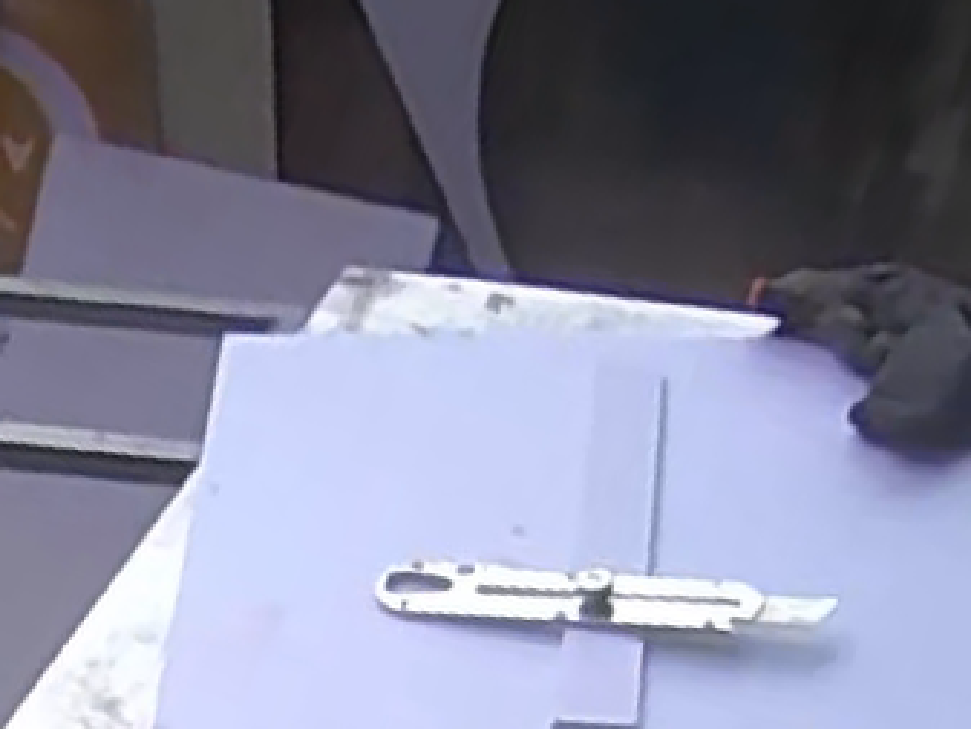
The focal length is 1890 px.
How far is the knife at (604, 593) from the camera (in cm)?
66.3
